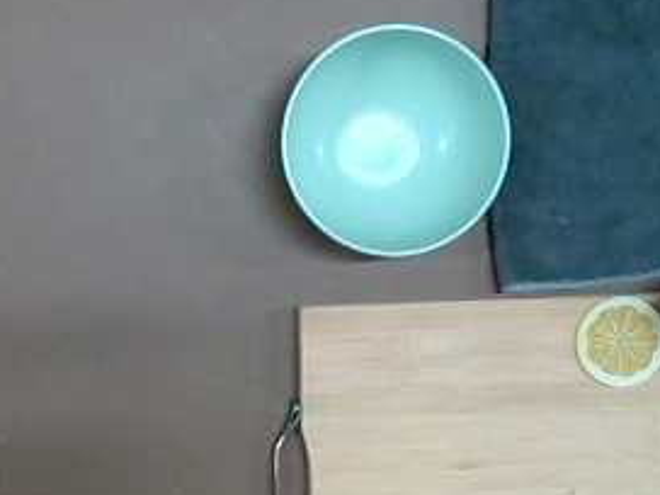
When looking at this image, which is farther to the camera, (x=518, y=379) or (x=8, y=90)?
(x=518, y=379)

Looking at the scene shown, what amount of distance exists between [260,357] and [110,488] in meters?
0.130

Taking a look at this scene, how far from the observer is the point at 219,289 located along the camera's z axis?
59.9cm

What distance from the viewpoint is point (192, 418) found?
0.599 m

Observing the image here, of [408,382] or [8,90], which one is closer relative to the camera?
[8,90]

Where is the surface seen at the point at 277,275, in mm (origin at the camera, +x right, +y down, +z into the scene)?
(-34, 18, 605)

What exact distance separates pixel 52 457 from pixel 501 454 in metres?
0.290

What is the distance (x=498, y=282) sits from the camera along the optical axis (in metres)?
0.628

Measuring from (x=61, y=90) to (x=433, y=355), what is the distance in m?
0.288

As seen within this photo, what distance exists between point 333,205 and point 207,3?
0.149 meters

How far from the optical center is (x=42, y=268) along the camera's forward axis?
578 millimetres

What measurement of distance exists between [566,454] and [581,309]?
94 millimetres

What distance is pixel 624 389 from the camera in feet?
2.082

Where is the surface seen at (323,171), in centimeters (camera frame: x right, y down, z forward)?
(-0.5, -4.6, 58.9)

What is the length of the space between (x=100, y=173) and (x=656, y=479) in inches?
16.11

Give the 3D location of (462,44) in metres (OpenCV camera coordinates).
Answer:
(0.074, -0.117, 0.571)

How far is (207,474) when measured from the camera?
602 mm

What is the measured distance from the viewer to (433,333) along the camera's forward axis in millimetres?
613

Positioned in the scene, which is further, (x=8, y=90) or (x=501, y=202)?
(x=501, y=202)

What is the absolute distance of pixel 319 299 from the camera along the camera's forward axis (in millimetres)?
610

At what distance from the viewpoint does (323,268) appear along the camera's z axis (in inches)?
24.00
